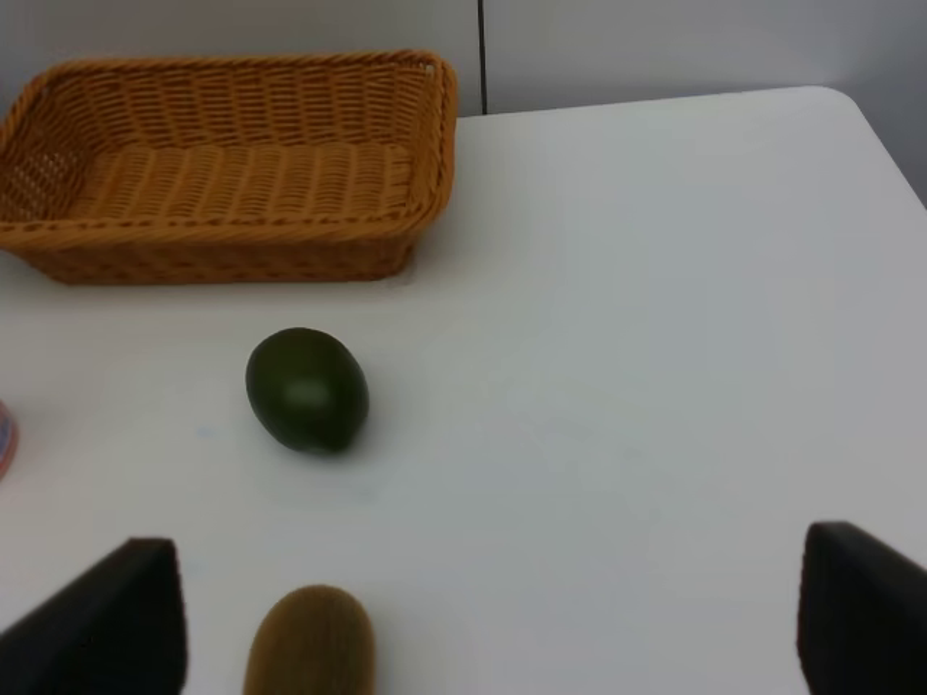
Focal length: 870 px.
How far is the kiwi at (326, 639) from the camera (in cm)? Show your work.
Physical span ≈ 4.9 cm
Opposite edges: (254, 639), (374, 639)
Span in pixels = 374 - 254 = 120 px
Distance = focal length * physical span / span in pixels = 870 * 4.9 / 120 = 35.5 cm
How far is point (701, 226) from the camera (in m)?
0.582
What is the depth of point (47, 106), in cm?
63.1
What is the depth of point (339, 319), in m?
0.538
